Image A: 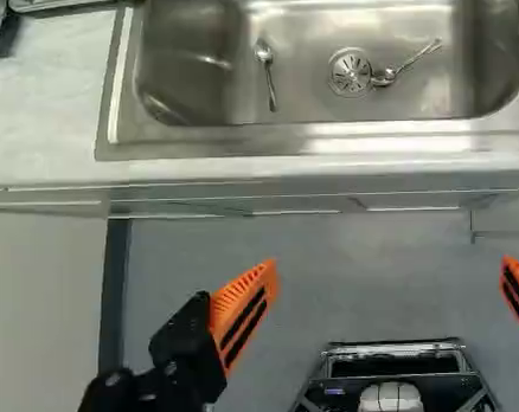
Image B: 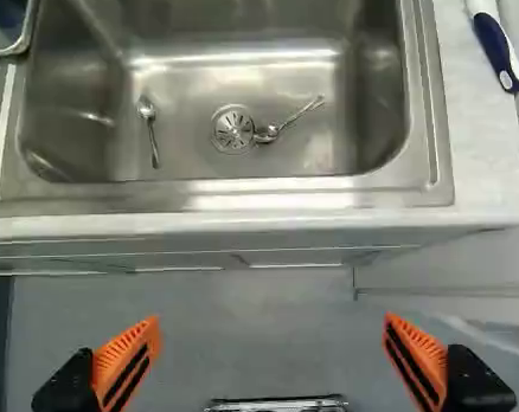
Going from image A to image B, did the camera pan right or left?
right

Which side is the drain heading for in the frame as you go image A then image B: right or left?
left

